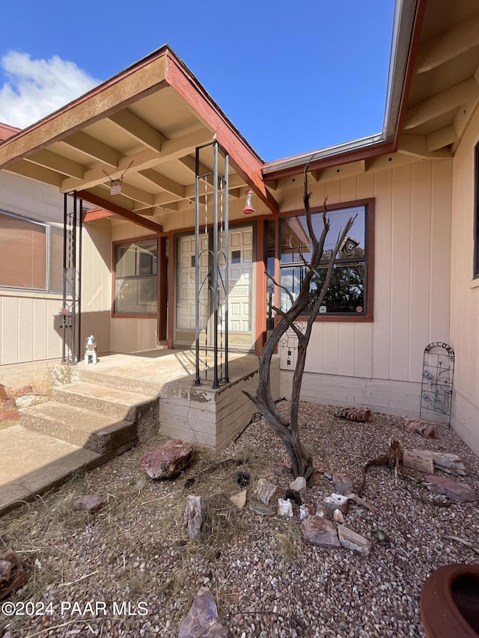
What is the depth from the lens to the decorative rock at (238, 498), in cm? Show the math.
Edges: (241, 491), (241, 510)
Real size across the line of sight ~ 11.4 cm
Apparent size = 510 - 491 = 19 px
Focal length ~ 280 px
Depth = focal length * real size / apparent size = 280 * 11.4 / 19 = 168.0 cm
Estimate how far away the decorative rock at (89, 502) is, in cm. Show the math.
Edges: (72, 504), (106, 503)
Real size across the line of sight ~ 20.4 cm
Apparent size = sqrt((106 - 72)**2 + (504 - 503)**2) = 34 px
Depth = focal length * real size / apparent size = 280 * 20.4 / 34 = 168.0 cm
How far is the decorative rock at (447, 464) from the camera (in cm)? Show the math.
Edges: (432, 460), (465, 467)
Real size across the line of sight ~ 25.0 cm
Apparent size = sqrt((465 - 432)**2 + (467 - 460)**2) = 34 px
Depth = focal length * real size / apparent size = 280 * 25.0 / 34 = 205.9 cm
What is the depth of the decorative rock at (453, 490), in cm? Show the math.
Edges: (424, 479), (476, 499)
Real size across the line of sight ~ 36.6 cm
Apparent size = sqrt((476 - 424)**2 + (499 - 479)**2) = 56 px
Depth = focal length * real size / apparent size = 280 * 36.6 / 56 = 183.0 cm
